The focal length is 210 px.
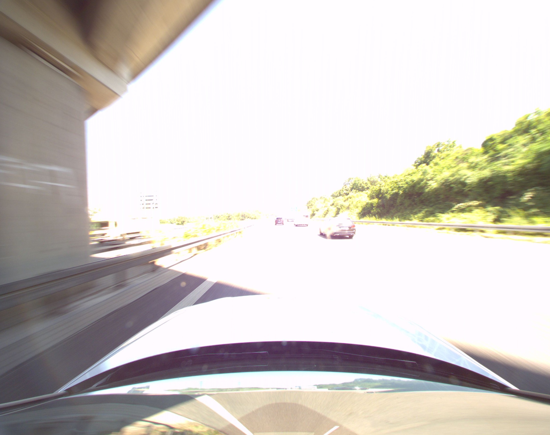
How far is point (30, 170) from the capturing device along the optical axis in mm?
3567

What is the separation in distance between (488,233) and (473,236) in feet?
7.07

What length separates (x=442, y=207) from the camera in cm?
2290

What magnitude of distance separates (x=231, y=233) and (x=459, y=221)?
18.8 meters

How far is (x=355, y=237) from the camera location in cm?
1380

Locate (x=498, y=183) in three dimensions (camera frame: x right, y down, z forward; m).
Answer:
(18.50, -2.70, 17.31)

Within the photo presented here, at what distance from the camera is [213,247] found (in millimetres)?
10689

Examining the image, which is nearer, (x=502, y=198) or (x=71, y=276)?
(x=71, y=276)

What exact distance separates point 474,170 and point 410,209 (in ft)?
27.7

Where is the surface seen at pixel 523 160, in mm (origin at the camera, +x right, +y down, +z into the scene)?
(18350, -4118, 15427)

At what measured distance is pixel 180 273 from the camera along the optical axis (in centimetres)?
586

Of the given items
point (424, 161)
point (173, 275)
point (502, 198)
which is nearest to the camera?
point (173, 275)

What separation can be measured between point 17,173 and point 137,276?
3200mm

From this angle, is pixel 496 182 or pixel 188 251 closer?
pixel 188 251

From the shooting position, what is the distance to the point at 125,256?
472cm

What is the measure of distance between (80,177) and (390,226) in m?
28.5

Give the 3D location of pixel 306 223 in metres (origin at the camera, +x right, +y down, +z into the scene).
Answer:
(4.56, 1.22, 33.42)

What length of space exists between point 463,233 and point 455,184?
908 centimetres

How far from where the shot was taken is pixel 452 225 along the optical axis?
15.7 m

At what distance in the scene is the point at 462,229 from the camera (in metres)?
16.9

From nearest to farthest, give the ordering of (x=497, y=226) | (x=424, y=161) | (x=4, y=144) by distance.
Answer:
(x=4, y=144) < (x=497, y=226) < (x=424, y=161)

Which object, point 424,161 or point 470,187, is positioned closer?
point 470,187

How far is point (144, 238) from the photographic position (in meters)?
9.47
